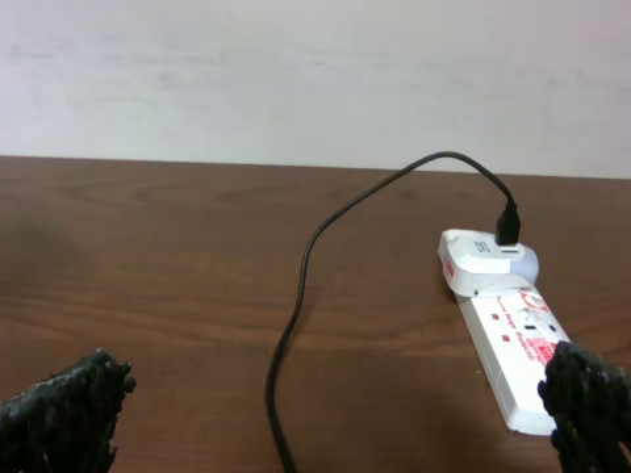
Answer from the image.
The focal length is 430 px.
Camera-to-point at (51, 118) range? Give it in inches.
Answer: approximately 23.3 inches
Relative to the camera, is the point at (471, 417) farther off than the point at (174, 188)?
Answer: no
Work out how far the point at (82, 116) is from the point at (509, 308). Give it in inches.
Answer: approximately 23.0 inches
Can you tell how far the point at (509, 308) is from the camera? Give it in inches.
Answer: approximately 12.7 inches
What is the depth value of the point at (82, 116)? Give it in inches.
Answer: approximately 23.2 inches
